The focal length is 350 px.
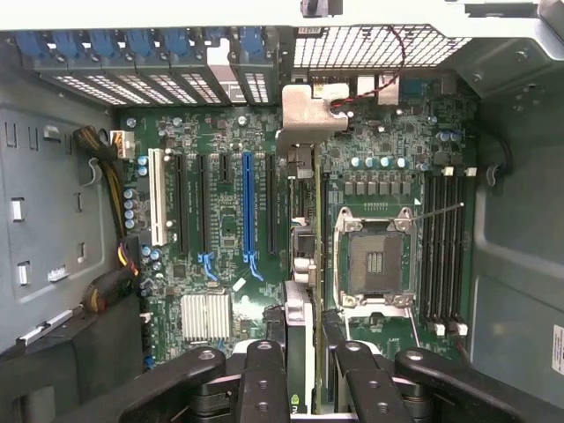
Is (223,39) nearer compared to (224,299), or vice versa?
(223,39)

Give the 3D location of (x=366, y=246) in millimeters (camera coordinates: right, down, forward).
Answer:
(78, 28, 318)

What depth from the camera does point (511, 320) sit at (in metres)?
0.269

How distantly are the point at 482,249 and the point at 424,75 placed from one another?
6.34 inches

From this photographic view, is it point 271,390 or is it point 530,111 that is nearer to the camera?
point 271,390

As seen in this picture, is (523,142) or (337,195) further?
(337,195)

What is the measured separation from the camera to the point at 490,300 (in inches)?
11.63

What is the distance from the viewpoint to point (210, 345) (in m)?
0.329

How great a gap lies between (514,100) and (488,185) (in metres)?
0.073

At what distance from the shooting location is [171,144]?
1.025 feet

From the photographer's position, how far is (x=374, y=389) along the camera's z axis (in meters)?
0.082

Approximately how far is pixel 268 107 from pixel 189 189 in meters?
0.103

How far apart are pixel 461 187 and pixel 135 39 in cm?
28.0

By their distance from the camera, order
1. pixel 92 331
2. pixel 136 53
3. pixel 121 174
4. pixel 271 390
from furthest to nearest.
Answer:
1. pixel 121 174
2. pixel 92 331
3. pixel 136 53
4. pixel 271 390

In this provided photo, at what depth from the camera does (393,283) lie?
0.321 meters

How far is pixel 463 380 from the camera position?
0.089 meters

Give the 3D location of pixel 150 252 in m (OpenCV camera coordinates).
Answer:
(-0.120, 0.033, 0.317)

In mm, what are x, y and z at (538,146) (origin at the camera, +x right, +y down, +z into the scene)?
(181, -49, 242)

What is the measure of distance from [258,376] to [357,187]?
0.242 metres

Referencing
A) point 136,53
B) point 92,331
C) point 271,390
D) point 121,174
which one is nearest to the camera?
point 271,390

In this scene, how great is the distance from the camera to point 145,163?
0.307m

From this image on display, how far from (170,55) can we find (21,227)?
13.4cm

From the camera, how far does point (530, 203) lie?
0.820 feet
